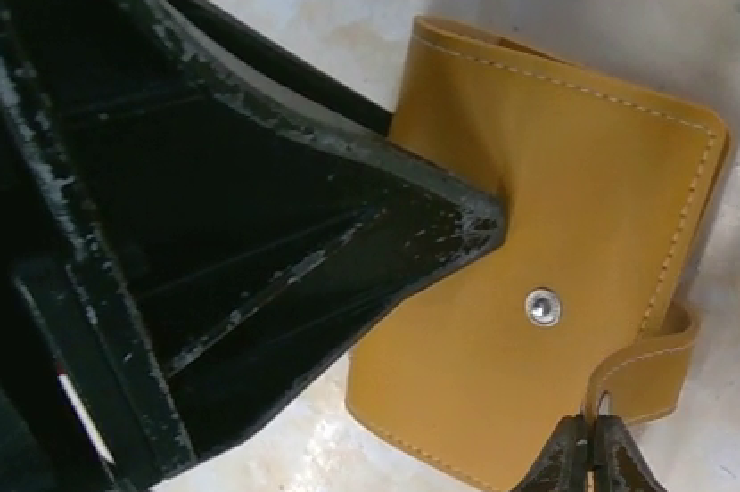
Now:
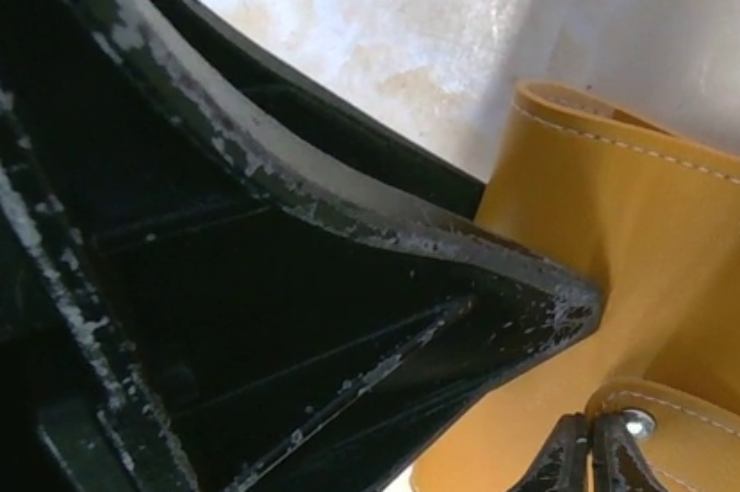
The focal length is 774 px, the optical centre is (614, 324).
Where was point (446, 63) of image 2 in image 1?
[385, 13]
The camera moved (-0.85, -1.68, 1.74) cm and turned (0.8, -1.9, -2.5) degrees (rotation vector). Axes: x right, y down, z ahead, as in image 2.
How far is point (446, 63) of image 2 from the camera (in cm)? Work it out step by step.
Match in image 1: (385, 13)
Lens distortion: small
Corrected for the turn = (385, 13) rotated by (-0.8, 1.9, 2.5) degrees = (427, 19)
Disparity in y = 19 − 63 = -44 px
Pixels from centre = 19 − 324 = -305 px
Depth = (focal length × move down − pixels from centre × move ahead) ÷ disparity = (774 × (-1.68) − (-305) × 1.74) ÷ (-44) = (-1300.32 − (-530.7)) ÷ (-44) = -769.62 ÷ (-44) = 17.5 cm
